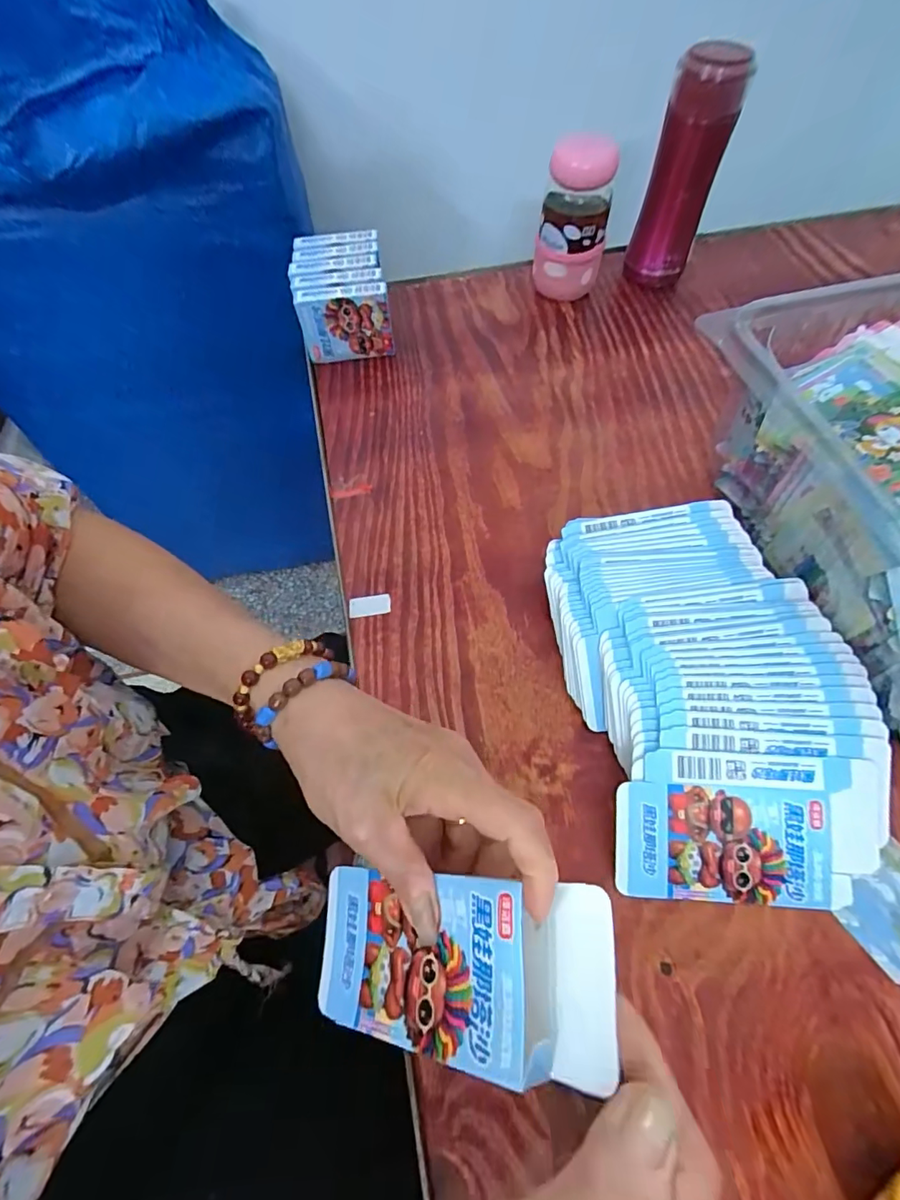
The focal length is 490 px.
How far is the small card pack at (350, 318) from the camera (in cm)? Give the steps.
Edges: (300, 328), (390, 317)
Actual span ≈ 9.5 cm
Span in the image = sqrt((390 - 300)^2 + (328 - 317)^2) = 91 px
Distance = focal length * actual span / span in the image = 490 * 9.5 / 91 = 51.2 cm
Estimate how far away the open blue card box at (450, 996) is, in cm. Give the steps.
Edges: (318, 987), (617, 987)
Actual span ≈ 13.4 cm
Span in the image = 617 - 318 = 299 px
Distance = focal length * actual span / span in the image = 490 * 13.4 / 299 = 22.0 cm
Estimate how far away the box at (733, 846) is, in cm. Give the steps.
Edges: (614, 866), (852, 881)
Actual span ≈ 13.9 cm
Span in the image = sqrt((852 - 614)^2 + (881 - 866)^2) = 238 px
Distance = focal length * actual span / span in the image = 490 * 13.9 / 238 = 28.6 cm
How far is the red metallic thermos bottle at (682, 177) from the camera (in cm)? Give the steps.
Edges: (725, 40), (642, 286)
Actual span ≈ 26.8 cm
Span in the image = sqrt((725 - 642)^2 + (286 - 40)^2) = 260 px
Distance = focal length * actual span / span in the image = 490 * 26.8 / 260 = 50.5 cm
